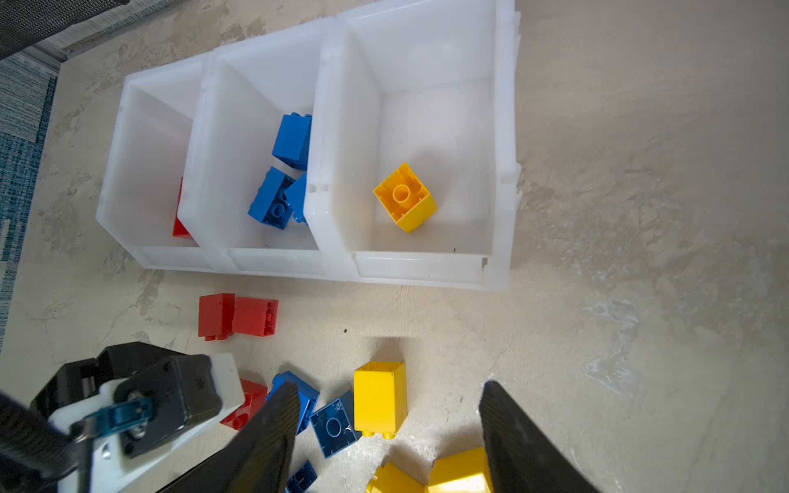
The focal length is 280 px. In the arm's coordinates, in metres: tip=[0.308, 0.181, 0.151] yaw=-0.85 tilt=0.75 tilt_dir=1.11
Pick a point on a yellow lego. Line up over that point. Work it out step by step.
Yellow lego: pixel (404, 196)
Spot straight below the gripper: (445, 347)
Gap right in the picture ≈ -0.020 m
Gap up in the picture ≈ 0.107 m
Picture right, in the arm's axes = (cos(yaw), sin(yaw)) = (cos(-0.85), sin(-0.85)) = (0.660, -0.751)
Picture up, in the arm's axes = (-sin(yaw), cos(yaw)) = (0.751, 0.660)
Move = gap right × picture right + gap up × picture up = -0.020 × (0.660, -0.751) + 0.107 × (0.751, 0.660) = (0.067, 0.086) m
Target = tip + move = (0.308, 0.181) + (0.067, 0.086) = (0.375, 0.267) m
Distance to move = √(0.067² + 0.086²) = 0.109 m
Lined up before moving (within 0.02 m)? 0.109 ≥ 0.02, so no
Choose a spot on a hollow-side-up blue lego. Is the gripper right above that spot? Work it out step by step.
Hollow-side-up blue lego: pixel (333, 418)
Spot straight below the gripper: (445, 347)
Gap right in the picture ≈ -0.088 m
Gap up in the picture ≈ -0.050 m
Picture right, in the arm's axes = (cos(yaw), sin(yaw)) = (cos(-0.85), sin(-0.85)) = (0.660, -0.751)
Picture up, in the arm's axes = (-sin(yaw), cos(yaw)) = (0.751, 0.660)
Move = gap right × picture right + gap up × picture up = -0.088 × (0.660, -0.751) + (-0.050) × (0.751, 0.660) = (-0.096, 0.033) m
Target = tip + move = (0.308, 0.181) + (-0.096, 0.033) = (0.212, 0.214) m
Distance to move = √((-0.096)² + 0.033²) = 0.102 m
Lined up (within 0.02 m)? 0.102 ≥ 0.02, so no
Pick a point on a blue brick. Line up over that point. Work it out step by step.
Blue brick: pixel (269, 209)
Spot straight below the gripper: (445, 347)
Gap right in the picture ≈ -0.149 m
Gap up in the picture ≈ 0.112 m
Picture right, in the arm's axes = (cos(yaw), sin(yaw)) = (cos(-0.85), sin(-0.85)) = (0.660, -0.751)
Picture up, in the arm's axes = (-sin(yaw), cos(yaw)) = (0.751, 0.660)
Move = gap right × picture right + gap up × picture up = -0.149 × (0.660, -0.751) + 0.112 × (0.751, 0.660) = (-0.014, 0.186) m
Target = tip + move = (0.308, 0.181) + (-0.014, 0.186) = (0.294, 0.367) m
Distance to move = √((-0.014)² + 0.186²) = 0.187 m
Lined up before moving (within 0.02 m)? 0.187 ≥ 0.02, so no
